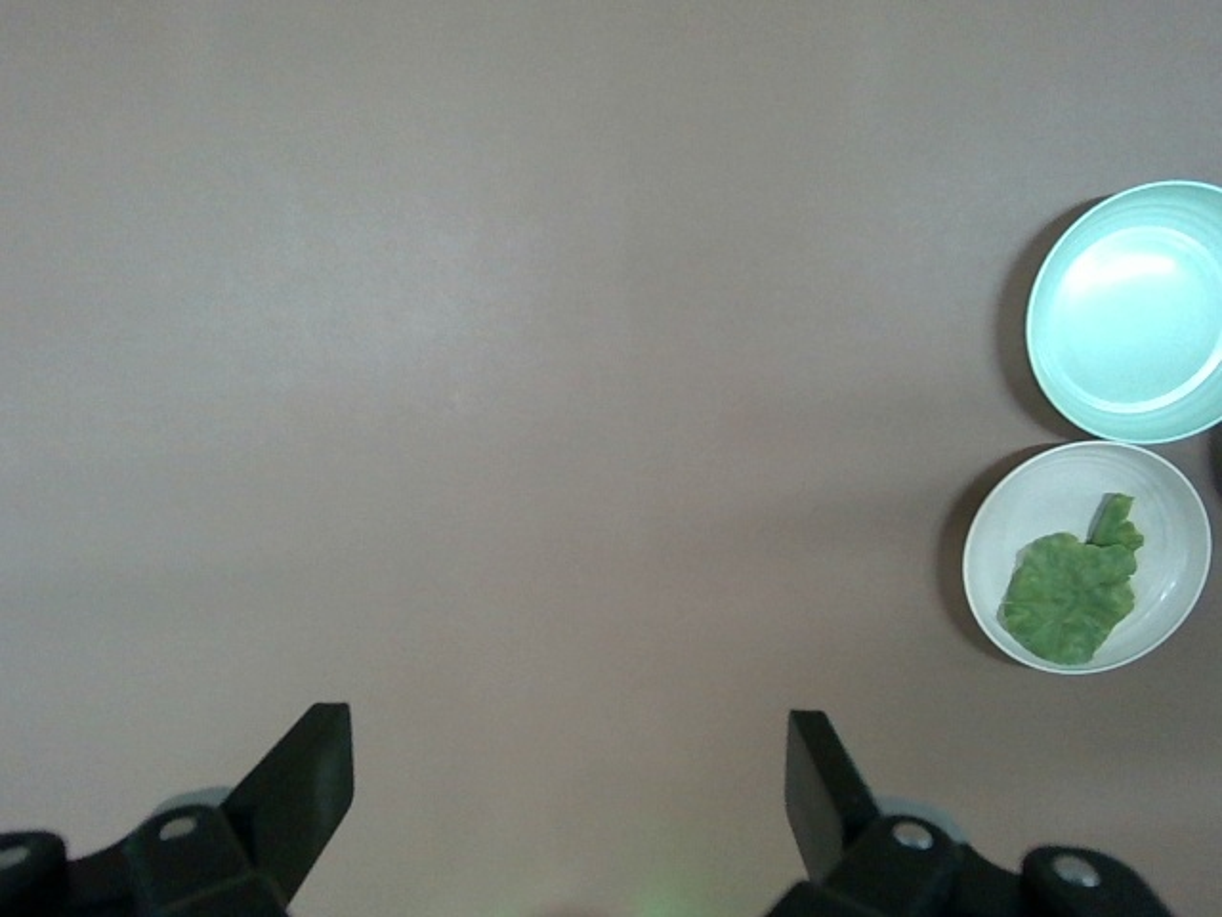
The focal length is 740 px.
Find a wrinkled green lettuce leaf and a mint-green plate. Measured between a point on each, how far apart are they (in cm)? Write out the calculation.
Wrinkled green lettuce leaf: at (1072, 593), depth ≈ 61.4 cm
Mint-green plate: at (1127, 295), depth ≈ 58.0 cm
Gap in the image plane ≈ 24.2 cm
Depth gap = 61.4 - 58.0 = 3.4 cm
Total distance = √(gap in the image plane² + depth gap²) = √(24.2² + 3.4²) = 24.4 cm
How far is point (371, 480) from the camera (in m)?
0.630
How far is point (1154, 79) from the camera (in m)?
0.558
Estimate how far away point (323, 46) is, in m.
0.571
